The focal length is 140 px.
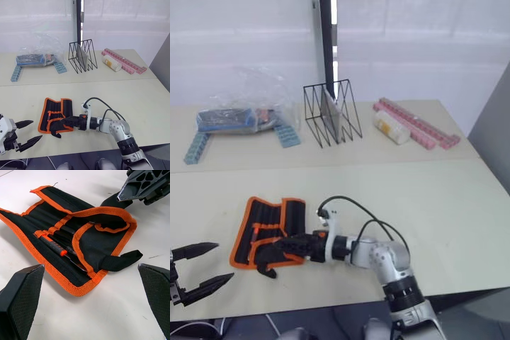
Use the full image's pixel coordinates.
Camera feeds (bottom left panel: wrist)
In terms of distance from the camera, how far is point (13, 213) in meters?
0.197

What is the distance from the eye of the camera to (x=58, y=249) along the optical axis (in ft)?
0.559

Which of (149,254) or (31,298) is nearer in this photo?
(31,298)

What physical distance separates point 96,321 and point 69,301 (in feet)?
0.112

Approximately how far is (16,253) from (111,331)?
0.140m

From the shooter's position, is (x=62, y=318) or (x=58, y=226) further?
(x=58, y=226)

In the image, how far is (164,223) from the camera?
21.2 cm

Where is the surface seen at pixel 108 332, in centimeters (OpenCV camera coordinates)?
(2.2, 7.2, 12.8)

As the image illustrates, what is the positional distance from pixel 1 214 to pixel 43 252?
8.0 centimetres

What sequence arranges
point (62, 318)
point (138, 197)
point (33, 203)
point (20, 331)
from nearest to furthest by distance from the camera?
point (20, 331), point (62, 318), point (138, 197), point (33, 203)

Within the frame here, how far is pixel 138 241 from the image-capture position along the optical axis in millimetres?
192

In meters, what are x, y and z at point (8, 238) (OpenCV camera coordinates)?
(-0.106, -0.023, 0.185)

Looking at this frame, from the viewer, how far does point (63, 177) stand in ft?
0.905

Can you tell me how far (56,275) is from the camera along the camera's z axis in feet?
0.483

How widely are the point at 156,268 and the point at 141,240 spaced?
0.117m

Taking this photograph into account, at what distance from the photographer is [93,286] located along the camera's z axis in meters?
0.152

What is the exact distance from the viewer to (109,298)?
146 mm
